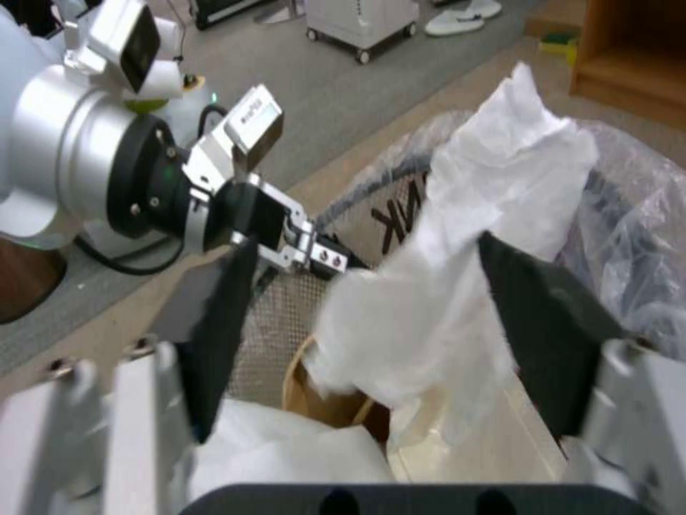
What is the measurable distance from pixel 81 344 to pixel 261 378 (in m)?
0.905

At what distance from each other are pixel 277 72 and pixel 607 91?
1.364 metres

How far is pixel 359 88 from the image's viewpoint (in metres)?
1.457

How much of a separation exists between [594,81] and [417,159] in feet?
3.714

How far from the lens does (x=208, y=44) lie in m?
2.307

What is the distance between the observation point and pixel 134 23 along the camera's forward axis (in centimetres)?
24.3

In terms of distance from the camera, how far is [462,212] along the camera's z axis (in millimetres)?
140

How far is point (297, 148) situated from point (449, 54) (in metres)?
0.742

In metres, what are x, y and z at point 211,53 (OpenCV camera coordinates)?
(-0.816, -0.958, 2.159)

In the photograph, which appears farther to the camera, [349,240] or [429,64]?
[429,64]

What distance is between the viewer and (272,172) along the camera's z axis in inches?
47.03

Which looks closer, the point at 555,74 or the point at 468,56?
the point at 555,74

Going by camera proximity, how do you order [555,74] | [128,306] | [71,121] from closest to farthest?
1. [71,121]
2. [128,306]
3. [555,74]

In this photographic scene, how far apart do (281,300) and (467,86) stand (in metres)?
1.250

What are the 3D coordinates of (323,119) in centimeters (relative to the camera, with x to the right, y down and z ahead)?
(-7.7, -40.3, 135.0)

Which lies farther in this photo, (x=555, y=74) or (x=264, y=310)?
(x=555, y=74)

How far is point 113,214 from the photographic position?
22.6 centimetres

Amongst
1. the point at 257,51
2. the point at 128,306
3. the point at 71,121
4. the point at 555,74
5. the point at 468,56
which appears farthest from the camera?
the point at 257,51

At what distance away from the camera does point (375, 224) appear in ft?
0.833

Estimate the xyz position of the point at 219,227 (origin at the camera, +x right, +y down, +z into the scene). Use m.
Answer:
(-0.083, -0.016, 0.235)

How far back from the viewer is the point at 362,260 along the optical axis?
0.265 m

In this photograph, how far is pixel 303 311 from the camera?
0.253 meters

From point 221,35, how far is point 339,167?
68.60 inches
